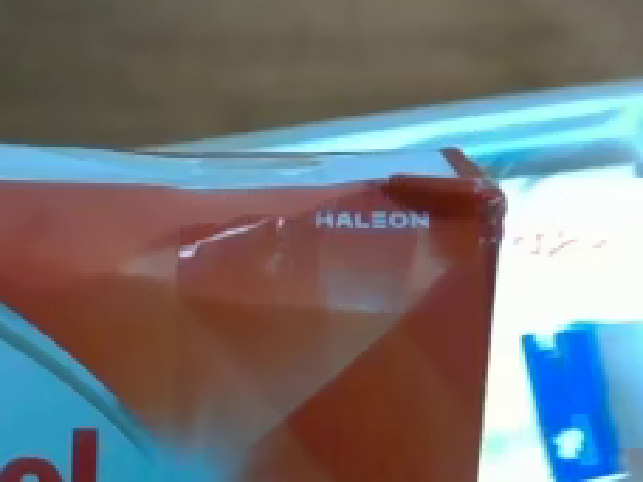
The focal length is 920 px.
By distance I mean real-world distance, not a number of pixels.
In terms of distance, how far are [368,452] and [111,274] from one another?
0.024 meters

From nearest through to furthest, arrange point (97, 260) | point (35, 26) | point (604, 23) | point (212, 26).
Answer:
1. point (97, 260)
2. point (35, 26)
3. point (212, 26)
4. point (604, 23)

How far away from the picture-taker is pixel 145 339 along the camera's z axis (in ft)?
0.224

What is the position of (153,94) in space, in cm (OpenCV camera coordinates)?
(-6.1, -5.3, 32.7)

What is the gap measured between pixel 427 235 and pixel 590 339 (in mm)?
270

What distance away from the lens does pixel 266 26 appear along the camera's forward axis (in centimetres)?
35.1

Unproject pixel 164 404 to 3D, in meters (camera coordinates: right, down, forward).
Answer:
(-0.012, 0.012, 0.069)

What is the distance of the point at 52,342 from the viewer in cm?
6.7

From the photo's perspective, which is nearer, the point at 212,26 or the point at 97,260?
the point at 97,260

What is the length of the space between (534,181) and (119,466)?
263 millimetres

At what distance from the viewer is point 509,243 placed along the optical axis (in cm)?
30.7

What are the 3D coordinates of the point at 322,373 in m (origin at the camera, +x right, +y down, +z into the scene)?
(0.000, 0.010, 0.072)

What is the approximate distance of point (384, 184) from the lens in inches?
2.91

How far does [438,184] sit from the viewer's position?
75 millimetres

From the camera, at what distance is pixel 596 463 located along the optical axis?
32.9 centimetres

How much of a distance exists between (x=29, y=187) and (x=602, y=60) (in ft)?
1.242

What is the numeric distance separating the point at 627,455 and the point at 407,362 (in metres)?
0.280

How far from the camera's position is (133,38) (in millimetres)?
328

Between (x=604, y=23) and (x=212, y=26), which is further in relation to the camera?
(x=604, y=23)

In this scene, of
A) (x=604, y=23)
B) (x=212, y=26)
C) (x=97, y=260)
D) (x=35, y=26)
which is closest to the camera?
(x=97, y=260)

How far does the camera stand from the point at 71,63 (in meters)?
0.316

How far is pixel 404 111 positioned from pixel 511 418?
4.83 inches

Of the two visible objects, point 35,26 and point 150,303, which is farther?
point 35,26
